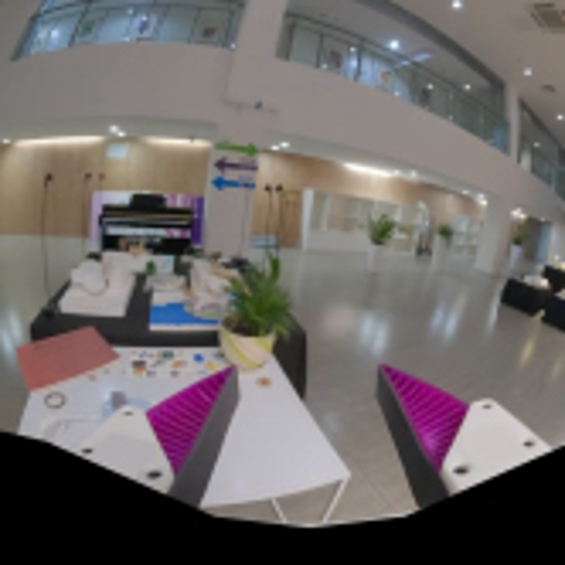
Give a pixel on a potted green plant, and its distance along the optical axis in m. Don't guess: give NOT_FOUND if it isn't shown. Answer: 260,308, 0.9 m
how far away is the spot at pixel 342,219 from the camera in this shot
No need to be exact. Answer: Estimated at 6.5 m.
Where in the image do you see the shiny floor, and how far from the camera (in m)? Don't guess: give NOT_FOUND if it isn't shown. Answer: 372,321, 3.4 m
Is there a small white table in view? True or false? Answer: True
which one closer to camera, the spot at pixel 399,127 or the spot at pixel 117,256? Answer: The spot at pixel 117,256 is closer.
